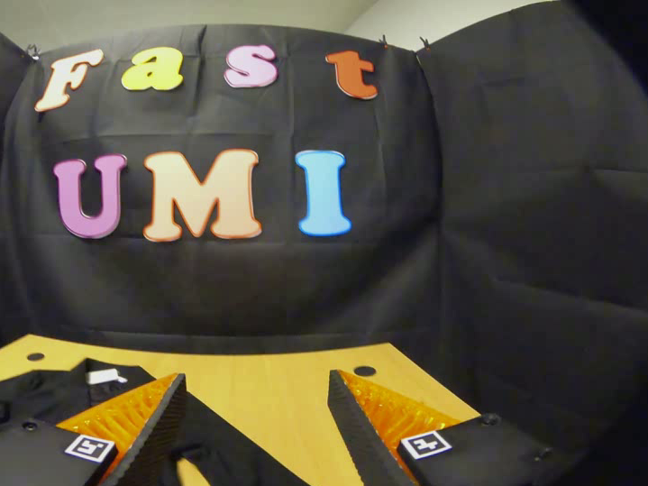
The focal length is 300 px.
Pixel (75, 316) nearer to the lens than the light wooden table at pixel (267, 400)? no
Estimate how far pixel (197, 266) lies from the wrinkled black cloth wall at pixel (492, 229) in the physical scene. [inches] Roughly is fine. Approximately 37 inches.
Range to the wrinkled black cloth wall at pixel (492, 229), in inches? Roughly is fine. The wrinkled black cloth wall at pixel (492, 229) sits about 33 inches away.
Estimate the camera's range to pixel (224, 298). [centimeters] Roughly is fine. I'd say 84 centimeters.
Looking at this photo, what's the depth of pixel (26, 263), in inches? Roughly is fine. It's roughly 24 inches from the lens.
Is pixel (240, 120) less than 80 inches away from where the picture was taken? yes
